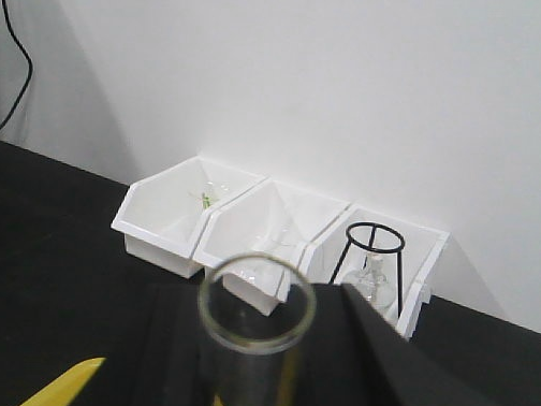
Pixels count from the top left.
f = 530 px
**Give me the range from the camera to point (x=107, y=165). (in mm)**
~1124 millimeters

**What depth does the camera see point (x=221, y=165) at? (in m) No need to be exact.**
~0.98 meters

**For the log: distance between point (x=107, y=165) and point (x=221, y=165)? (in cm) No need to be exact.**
~30 centimeters

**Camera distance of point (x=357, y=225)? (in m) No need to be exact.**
~0.78 meters

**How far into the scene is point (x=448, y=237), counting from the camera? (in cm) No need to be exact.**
~83 centimeters

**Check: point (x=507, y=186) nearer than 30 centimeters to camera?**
no

